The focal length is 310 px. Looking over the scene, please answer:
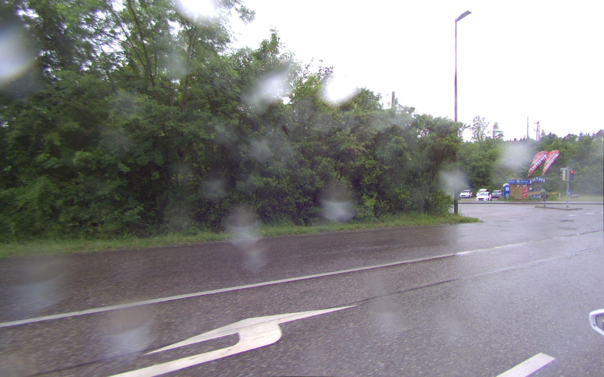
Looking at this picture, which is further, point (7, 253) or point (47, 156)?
point (47, 156)

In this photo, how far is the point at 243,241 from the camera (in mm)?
9099

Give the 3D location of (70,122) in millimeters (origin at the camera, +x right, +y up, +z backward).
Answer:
(-5807, 1622, -7711)

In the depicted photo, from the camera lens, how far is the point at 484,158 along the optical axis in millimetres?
65249

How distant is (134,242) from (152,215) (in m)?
2.70

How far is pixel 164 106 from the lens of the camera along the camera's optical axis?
27.6ft

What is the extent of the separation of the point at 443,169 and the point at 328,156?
6.92 metres

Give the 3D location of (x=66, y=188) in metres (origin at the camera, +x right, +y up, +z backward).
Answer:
(-6.56, 0.07, -8.54)

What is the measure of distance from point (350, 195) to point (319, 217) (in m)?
2.90

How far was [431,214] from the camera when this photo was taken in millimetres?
14208

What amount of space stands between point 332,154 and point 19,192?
11.0m

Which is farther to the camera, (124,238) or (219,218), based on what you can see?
(219,218)

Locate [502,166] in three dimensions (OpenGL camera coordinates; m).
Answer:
(40.67, 4.68, -63.64)

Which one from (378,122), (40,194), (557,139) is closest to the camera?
(40,194)

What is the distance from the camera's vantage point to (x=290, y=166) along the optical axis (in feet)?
44.4

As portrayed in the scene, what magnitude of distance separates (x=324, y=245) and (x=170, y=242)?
6516mm

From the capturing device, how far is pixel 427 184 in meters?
15.5

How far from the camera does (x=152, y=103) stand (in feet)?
26.6

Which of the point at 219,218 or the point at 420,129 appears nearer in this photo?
the point at 219,218

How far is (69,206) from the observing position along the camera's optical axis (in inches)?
329

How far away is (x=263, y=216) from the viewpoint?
1140cm

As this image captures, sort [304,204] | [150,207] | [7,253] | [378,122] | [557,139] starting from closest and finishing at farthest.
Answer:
1. [7,253]
2. [150,207]
3. [304,204]
4. [378,122]
5. [557,139]

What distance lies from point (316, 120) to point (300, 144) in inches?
53.8
